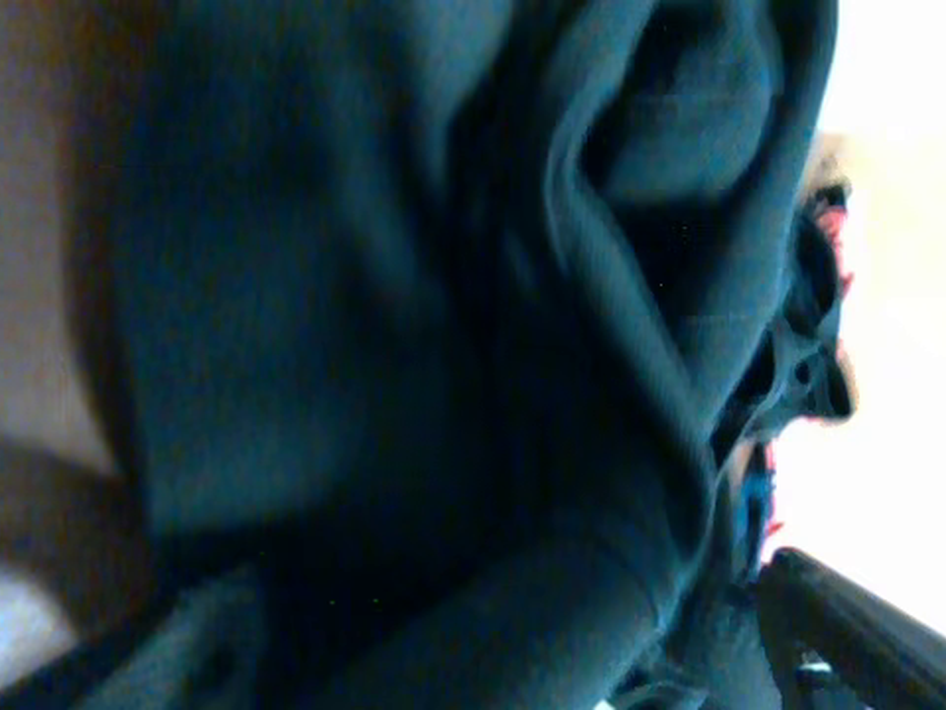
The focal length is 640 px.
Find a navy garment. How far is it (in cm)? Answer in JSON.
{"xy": [436, 375], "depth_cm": 9.8}
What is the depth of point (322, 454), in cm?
9.0
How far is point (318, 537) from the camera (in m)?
0.092
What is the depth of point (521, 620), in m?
0.076
